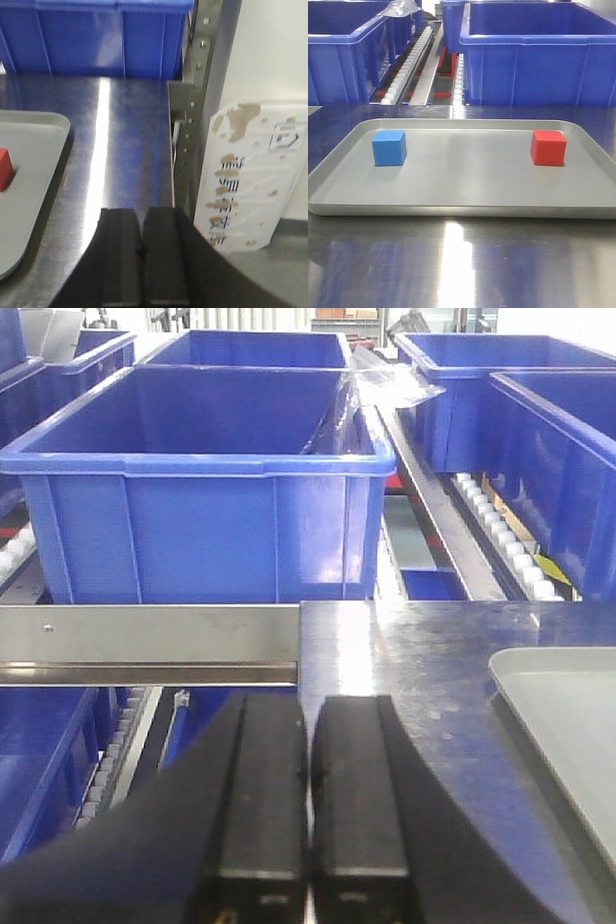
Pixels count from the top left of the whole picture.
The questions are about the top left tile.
| sensor-to-stained white sheet at <263, 174> distance | 99.7cm. |
| the point at <263, 268> depth estimate | 120.2cm. |
| the point at <302, 149> ↔ the stained white sheet at <263, 174> distance | 13.1cm. |
| estimated 3D distance, the point at <134, 253> to the point at <92, 158> | 32.2cm. |
| proximity winner the point at <302, 149> vs the point at <92, 158> | The point at <92, 158>. |
| the point at <134, 253> depth estimate | 9.0cm. |
